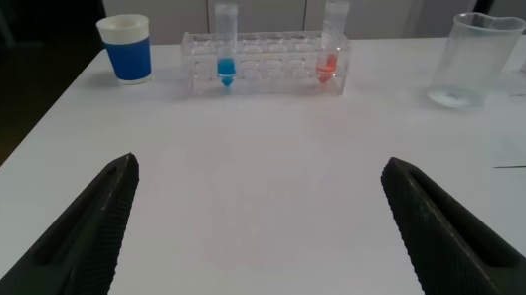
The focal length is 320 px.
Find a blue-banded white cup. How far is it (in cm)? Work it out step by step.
Position in the image: (123, 29)
Edge pixels: (107, 50), (149, 48)
Apparent span = sqrt((149 - 107)**2 + (50 - 48)**2) = 42 px
True span ~ 6.4 cm
Depth = focal length * true span / apparent span = 320 * 6.4 / 42 = 48.8 cm
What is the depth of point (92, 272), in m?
0.079
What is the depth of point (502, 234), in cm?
27.8
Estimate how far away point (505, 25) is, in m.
0.408
